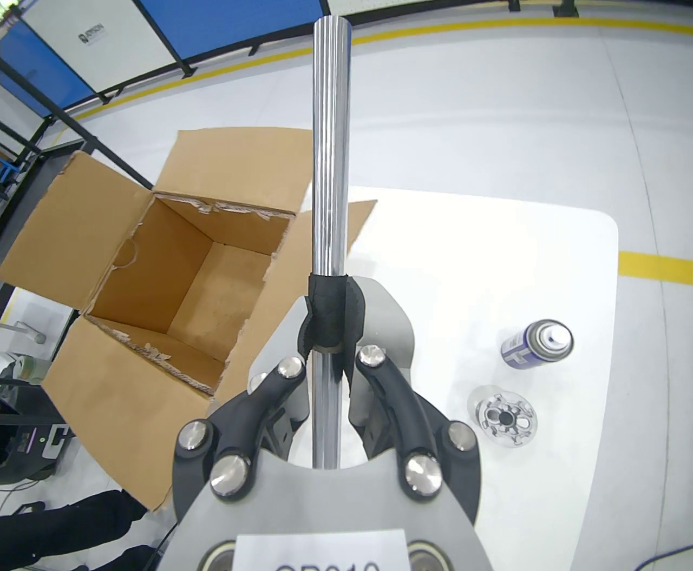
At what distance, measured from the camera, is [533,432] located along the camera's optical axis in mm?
263

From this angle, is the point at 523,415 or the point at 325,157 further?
the point at 523,415

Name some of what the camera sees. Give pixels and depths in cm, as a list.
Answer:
- polished steel rod (330, 163): 10.7 cm
- spray can (536, 343): 25.3 cm

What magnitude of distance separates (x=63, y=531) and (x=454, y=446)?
1.158 metres

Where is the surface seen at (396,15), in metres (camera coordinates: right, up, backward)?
(0.416, 1.830, -1.554)

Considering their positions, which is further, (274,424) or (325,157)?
(325,157)

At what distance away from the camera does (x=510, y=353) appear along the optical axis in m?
0.319

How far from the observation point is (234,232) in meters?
0.466

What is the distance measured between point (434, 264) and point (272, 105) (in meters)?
1.857

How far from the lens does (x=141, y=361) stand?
0.319 meters

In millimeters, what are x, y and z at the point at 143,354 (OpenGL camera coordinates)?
(-242, -81, -334)

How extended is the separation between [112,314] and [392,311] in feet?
1.671

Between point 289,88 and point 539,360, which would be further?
point 289,88

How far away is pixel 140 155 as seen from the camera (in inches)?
76.27

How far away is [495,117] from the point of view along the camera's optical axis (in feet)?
3.783

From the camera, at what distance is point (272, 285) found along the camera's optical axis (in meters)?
0.298

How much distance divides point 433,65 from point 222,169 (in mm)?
1680

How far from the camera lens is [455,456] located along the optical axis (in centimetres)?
6.6
